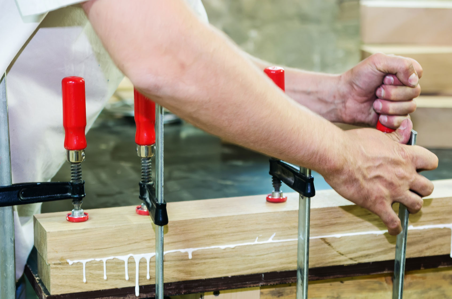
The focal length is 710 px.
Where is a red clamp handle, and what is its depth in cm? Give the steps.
Pixel: (73, 112)
Endpoints: (72, 76), (75, 149)
Span in the image = √((75 − 72)² + (149 − 76)²) = 73 px
Real span ≈ 11.5 cm
Distance from the camera = focal length × real span ÷ span in the image = 710 × 11.5 ÷ 73 = 111.8 cm
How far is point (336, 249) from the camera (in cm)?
130.7
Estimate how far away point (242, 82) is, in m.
0.980
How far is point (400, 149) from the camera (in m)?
1.207
